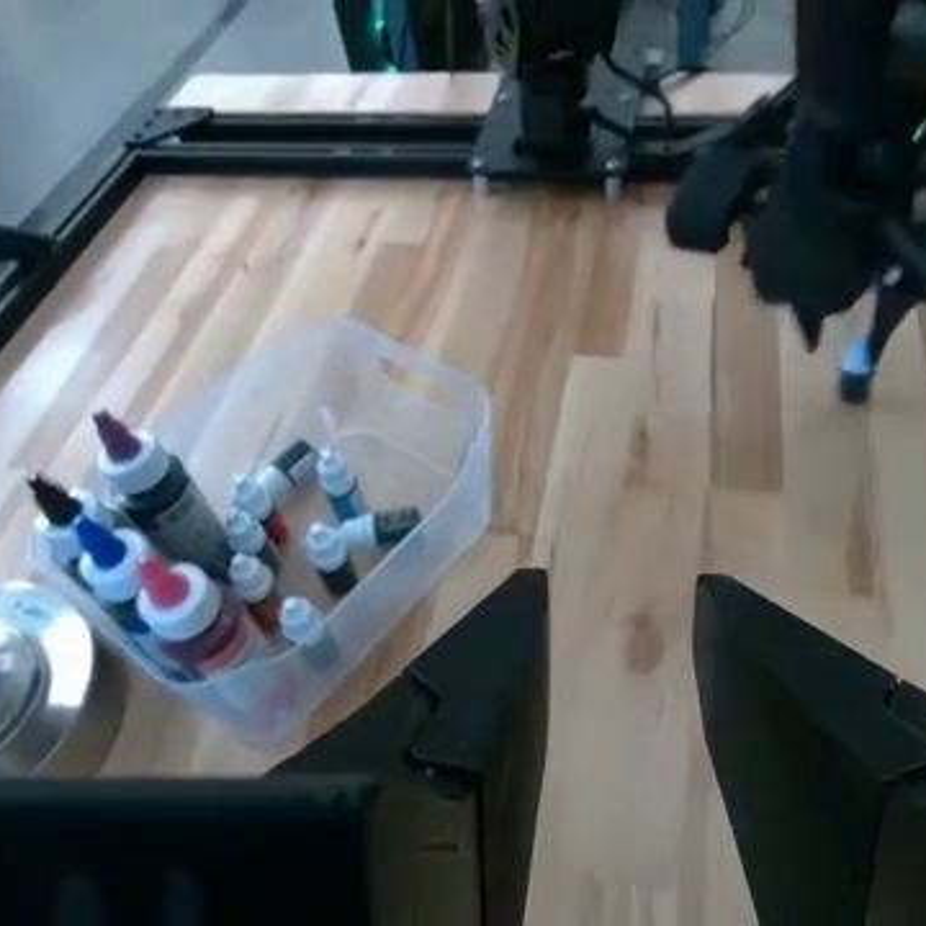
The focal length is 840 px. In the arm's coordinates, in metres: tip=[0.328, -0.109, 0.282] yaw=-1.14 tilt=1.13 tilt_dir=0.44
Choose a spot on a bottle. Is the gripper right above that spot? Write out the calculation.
Bottle: at (160, 500)
Going straight down, the gripper lands: below the picture
Offset right in the picture ≈ -0.198 m
Offset up in the picture ≈ 0.194 m
Picture right, in the arm's axes = (cos(yaw), sin(yaw)) = (cos(-1.14), sin(-1.14)) = (0.418, -0.909)
Picture up, in the arm's axes = (-sin(yaw), cos(yaw)) = (0.909, 0.418)
Move = offset right · picture right + offset up · picture up = -0.198 · (0.418, -0.909) + 0.194 · (0.909, 0.418) = (0.094, 0.261) m
New position = tip + move = (0.328, -0.109) + (0.094, 0.261) = (0.422, 0.152) m
Length of the move = √(0.094² + 0.261²) = 0.277 m
Lined up (within 0.02 m)? 0.277 ≥ 0.02, so no
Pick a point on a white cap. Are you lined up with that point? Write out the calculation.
White cap: at (299, 616)
Going straight down, the gripper lands: below the picture
Offset right in the picture ≈ -0.135 m
Offset up in the picture ≈ 0.158 m
Picture right, in the arm's axes = (cos(yaw), sin(yaw)) = (cos(-1.14), sin(-1.14)) = (0.418, -0.909)
Picture up, in the arm's axes = (-sin(yaw), cos(yaw)) = (0.909, 0.418)
Move = offset right · picture right + offset up · picture up = -0.135 · (0.418, -0.909) + 0.158 · (0.909, 0.418) = (0.087, 0.189) m
New position = tip + move = (0.328, -0.109) + (0.087, 0.189) = (0.415, 0.080) m
Length of the move = √(0.087² + 0.189²) = 0.208 m
Lined up (within 0.02 m)? 0.208 ≥ 0.02, so no
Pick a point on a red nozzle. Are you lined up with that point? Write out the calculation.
Red nozzle: at (122, 446)
Going straight down, the gripper lands: below the picture
Offset right in the picture ≈ -0.208 m
Offset up in the picture ≈ 0.203 m
Picture right, in the arm's axes = (cos(yaw), sin(yaw)) = (cos(-1.14), sin(-1.14)) = (0.418, -0.909)
Picture up, in the arm's axes = (-sin(yaw), cos(yaw)) = (0.909, 0.418)
Move = offset right · picture right + offset up · picture up = -0.208 · (0.418, -0.909) + 0.203 · (0.909, 0.418) = (0.098, 0.274) m
New position = tip + move = (0.328, -0.109) + (0.098, 0.274) = (0.426, 0.165) m
Length of the move = √(0.098² + 0.274²) = 0.291 m
Lined up (within 0.02 m)? 0.291 ≥ 0.02, so no
